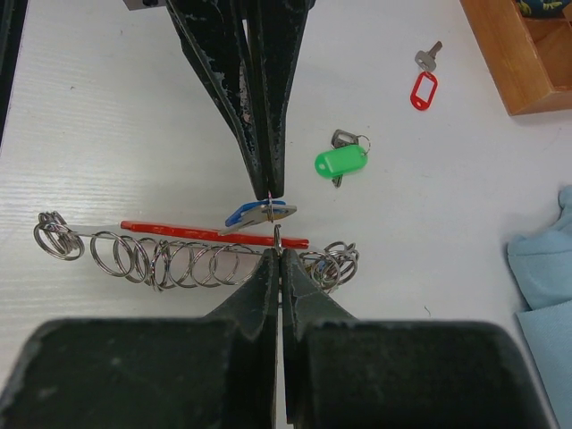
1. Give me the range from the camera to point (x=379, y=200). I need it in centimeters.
29.6
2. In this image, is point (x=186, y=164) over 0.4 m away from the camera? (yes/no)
No
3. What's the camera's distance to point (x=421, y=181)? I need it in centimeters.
31.8
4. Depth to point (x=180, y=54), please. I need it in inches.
10.5
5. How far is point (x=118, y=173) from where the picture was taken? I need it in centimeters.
22.8
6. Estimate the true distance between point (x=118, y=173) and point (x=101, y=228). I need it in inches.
1.5
